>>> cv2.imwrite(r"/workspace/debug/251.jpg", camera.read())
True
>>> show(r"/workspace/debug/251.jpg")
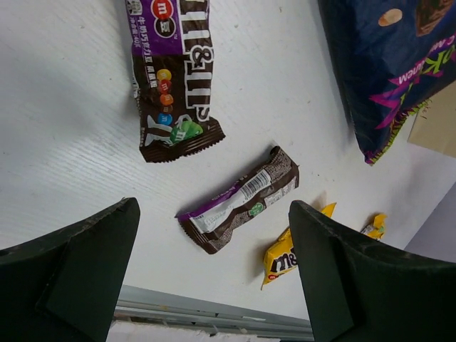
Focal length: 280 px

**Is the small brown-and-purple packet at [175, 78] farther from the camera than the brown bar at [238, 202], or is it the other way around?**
the brown bar

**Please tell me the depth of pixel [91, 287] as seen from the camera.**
9.7 cm

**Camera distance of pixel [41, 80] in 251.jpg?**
15.3 cm

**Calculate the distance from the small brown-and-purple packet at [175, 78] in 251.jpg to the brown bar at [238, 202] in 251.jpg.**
12.9 cm

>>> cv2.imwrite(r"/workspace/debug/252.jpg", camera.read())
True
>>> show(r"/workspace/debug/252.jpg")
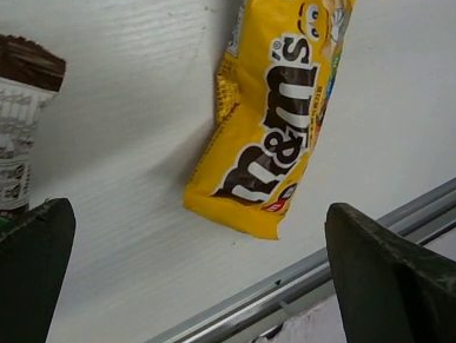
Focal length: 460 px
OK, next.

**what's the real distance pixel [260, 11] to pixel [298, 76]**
2.8 cm

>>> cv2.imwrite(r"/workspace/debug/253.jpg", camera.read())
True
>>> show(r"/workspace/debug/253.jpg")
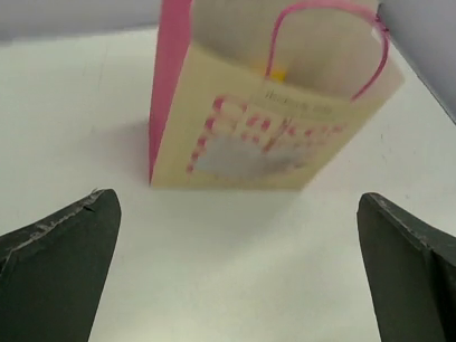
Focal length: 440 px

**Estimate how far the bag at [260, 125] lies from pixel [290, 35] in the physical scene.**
12.2 cm

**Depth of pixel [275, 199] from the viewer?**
59.3 cm

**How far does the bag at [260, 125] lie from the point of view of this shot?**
40.6 cm

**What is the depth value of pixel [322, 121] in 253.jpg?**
39.2 cm

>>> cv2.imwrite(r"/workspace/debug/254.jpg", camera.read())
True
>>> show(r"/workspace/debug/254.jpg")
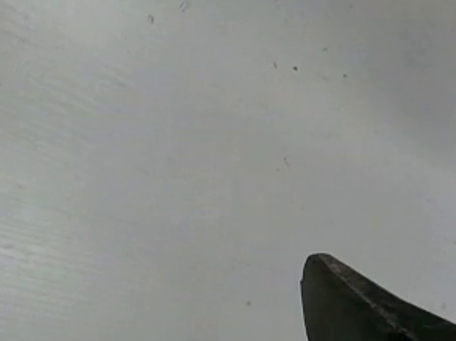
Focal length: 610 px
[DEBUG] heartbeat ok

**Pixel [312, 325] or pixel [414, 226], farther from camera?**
pixel [414, 226]

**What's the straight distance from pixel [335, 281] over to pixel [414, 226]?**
33.9 cm

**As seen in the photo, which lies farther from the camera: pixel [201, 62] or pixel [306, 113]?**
pixel [306, 113]

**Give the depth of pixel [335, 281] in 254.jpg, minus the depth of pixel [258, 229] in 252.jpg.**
-8.9 cm

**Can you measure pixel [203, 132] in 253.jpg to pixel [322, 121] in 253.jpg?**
11.7 cm

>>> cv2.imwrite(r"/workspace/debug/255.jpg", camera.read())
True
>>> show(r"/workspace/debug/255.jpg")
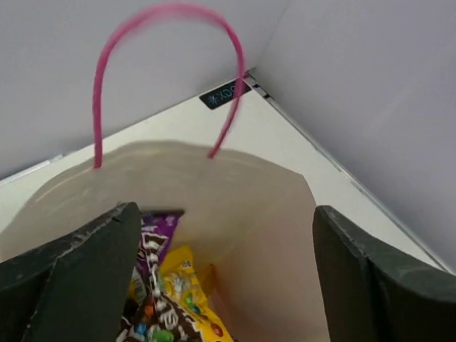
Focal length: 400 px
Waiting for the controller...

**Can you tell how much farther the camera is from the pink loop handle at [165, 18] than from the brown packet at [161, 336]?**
19.9 cm

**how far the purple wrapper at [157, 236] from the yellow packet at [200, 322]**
7.1 cm

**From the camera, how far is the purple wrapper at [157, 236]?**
29.2 cm

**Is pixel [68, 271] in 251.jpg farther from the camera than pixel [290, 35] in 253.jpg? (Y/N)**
N

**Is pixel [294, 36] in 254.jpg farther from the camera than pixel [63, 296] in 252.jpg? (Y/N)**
Y

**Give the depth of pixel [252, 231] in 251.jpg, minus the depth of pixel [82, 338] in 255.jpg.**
22.4 cm

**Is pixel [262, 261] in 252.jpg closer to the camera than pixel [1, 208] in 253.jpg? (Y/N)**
Y

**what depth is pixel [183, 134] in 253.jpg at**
44.1 cm

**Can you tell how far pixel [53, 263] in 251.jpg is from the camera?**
7.6 cm

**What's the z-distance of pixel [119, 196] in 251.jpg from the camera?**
21.1 cm

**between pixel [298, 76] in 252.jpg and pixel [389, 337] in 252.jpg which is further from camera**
pixel [298, 76] in 252.jpg

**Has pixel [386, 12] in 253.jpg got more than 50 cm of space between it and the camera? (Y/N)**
Y

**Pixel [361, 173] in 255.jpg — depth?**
72.3 cm

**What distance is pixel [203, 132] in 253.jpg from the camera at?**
43.1 cm

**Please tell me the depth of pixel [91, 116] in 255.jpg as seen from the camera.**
51.8 cm

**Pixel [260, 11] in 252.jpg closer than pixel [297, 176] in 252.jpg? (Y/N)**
Y

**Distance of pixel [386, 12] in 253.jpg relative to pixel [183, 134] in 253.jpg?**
66.2 cm

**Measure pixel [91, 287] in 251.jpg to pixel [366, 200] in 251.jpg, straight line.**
46.6 cm

